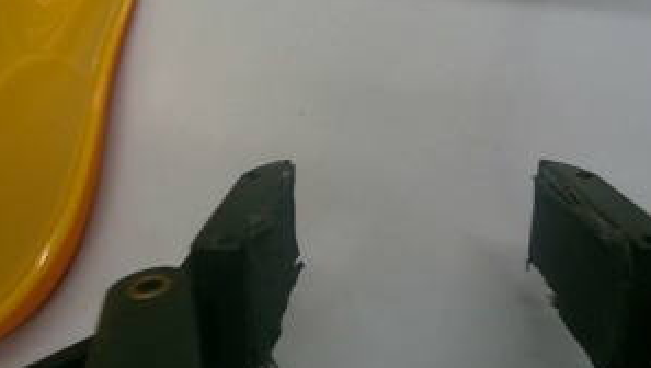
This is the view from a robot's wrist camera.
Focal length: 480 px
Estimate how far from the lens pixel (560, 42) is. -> 15.1 centimetres
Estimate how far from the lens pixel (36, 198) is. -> 15.5 centimetres
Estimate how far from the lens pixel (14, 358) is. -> 13.0 centimetres
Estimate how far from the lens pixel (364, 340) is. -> 11.5 centimetres
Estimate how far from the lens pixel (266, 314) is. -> 7.9 centimetres
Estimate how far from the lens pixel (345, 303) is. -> 12.0 centimetres
